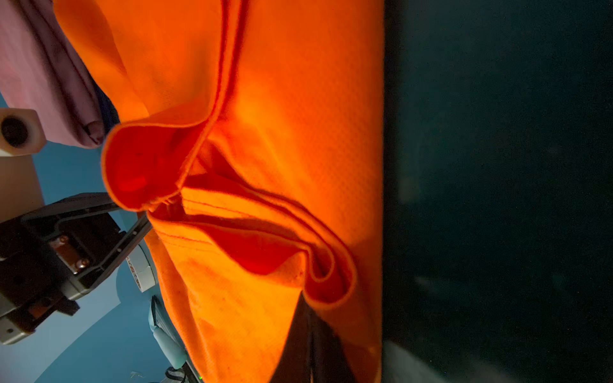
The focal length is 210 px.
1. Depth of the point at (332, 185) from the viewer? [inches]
approx. 2.6 in
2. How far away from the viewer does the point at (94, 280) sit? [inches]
approx. 6.0 in
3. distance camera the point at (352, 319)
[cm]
approx. 7.1 cm
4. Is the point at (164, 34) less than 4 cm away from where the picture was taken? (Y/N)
N
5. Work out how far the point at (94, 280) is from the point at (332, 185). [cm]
approx. 19.1 cm
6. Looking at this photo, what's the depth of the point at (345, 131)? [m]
approx. 0.061 m
